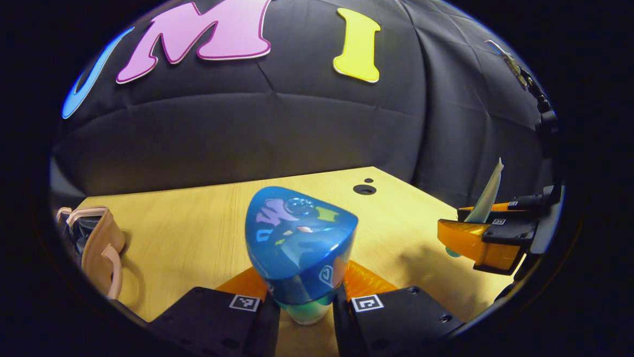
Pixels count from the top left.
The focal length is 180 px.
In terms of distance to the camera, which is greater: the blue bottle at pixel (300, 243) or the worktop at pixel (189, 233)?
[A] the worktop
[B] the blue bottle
A
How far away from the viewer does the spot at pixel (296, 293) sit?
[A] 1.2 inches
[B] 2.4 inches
B
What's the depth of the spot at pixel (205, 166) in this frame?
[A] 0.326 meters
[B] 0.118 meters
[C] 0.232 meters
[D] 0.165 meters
A
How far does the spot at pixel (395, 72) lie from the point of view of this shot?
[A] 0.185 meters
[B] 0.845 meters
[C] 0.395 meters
C
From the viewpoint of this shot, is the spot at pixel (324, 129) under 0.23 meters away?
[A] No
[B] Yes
A
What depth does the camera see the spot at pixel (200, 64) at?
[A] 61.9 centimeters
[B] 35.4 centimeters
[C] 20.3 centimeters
C
